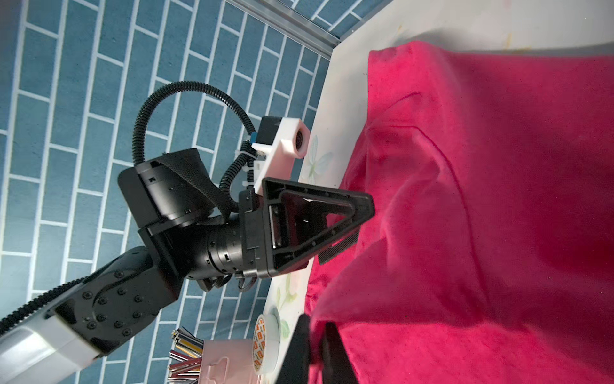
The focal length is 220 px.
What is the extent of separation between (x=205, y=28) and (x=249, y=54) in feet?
0.270

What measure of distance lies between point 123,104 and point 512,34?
20.59 inches

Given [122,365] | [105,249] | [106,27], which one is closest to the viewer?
[106,27]

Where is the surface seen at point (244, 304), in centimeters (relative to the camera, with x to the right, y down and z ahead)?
(-17.2, 25.0, 55.1)

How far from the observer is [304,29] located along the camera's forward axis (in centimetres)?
43.7

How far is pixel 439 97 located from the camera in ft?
0.546

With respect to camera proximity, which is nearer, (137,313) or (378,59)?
(137,313)

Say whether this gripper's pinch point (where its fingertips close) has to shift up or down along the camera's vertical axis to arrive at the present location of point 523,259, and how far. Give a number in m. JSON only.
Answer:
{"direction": "up", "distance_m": 0.022}

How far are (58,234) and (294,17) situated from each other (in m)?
0.572

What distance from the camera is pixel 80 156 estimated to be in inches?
14.58

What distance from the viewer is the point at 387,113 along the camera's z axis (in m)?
0.210

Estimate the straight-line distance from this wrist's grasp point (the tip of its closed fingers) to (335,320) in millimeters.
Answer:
12

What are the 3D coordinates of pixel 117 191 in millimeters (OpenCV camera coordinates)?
(-363, -15, 399)

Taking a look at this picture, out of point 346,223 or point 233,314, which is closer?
point 346,223

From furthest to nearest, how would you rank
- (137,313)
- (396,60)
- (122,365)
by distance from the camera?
1. (122,365)
2. (396,60)
3. (137,313)

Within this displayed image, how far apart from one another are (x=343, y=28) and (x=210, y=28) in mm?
253

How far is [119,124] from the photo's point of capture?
0.381 m

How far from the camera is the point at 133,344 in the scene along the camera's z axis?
47.1cm

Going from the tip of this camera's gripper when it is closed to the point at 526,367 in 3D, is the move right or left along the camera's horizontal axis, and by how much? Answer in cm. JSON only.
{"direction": "right", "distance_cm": 10.8}

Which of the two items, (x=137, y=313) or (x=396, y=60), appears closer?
(x=137, y=313)

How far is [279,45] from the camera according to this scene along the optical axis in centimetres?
45.0

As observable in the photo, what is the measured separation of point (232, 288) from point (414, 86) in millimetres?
535

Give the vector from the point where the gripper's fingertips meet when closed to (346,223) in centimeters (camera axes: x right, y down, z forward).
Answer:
(2.3, -3.6, 4.2)

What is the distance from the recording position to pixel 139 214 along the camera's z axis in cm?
16.5

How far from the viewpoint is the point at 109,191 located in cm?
39.6

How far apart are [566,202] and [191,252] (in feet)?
0.801

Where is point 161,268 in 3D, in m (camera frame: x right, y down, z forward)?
(-0.116, 0.050, 0.165)
